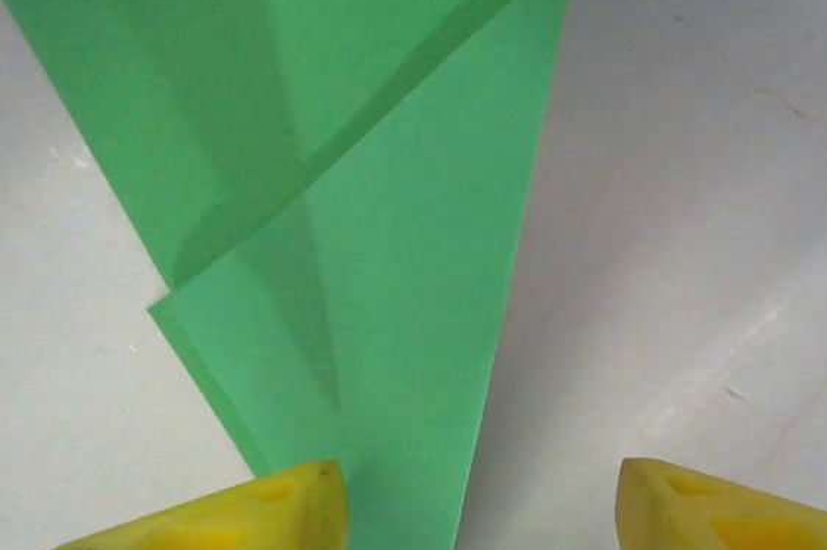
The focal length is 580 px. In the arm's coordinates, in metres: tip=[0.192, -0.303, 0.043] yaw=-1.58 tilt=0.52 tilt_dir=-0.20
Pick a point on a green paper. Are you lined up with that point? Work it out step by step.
Green paper: at (367, 216)
Where the gripper would land: (466, 449)
Gap right in the picture ~ -0.020 m
Gap up in the picture ~ 0.049 m
Picture right, in the arm's axes = (cos(yaw), sin(yaw)) = (cos(-1.58), sin(-1.58)) = (-0.009, -1.000)
Picture up, in the arm's axes = (-sin(yaw), cos(yaw)) = (1.000, -0.009)
Move = gap right * picture right + gap up * picture up = -0.020 * (-0.009, -1.000) + 0.049 * (1.000, -0.009) = (0.049, 0.020) m
New position = tip + move = (0.192, -0.303) + (0.049, 0.020) = (0.241, -0.283) m
Length of the move = sqrt(0.049**2 + 0.020**2) = 0.053 m
Lined up (within 0.02 m)? 0.053 >= 0.02, so no
